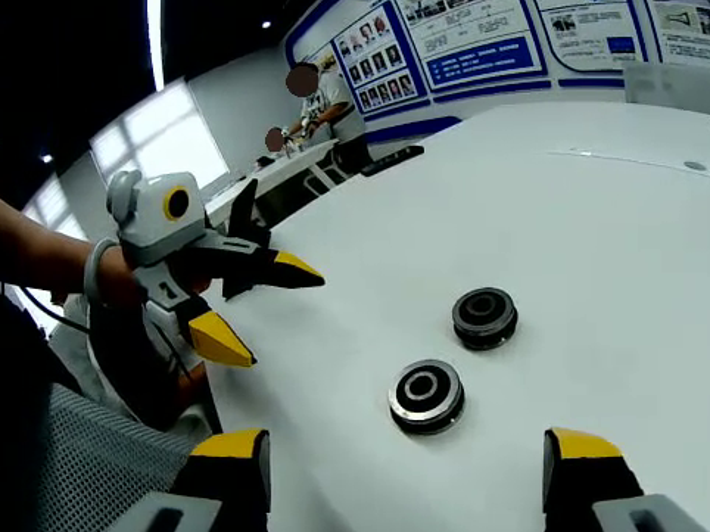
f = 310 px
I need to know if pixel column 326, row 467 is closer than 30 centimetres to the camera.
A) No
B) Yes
B)
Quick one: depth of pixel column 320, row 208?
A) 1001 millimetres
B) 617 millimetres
B)
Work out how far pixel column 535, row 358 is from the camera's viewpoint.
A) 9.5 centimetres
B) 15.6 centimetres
B)
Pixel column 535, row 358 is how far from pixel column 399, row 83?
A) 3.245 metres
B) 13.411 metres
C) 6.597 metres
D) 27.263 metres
A)
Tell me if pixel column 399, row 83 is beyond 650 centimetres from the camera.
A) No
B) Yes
A)
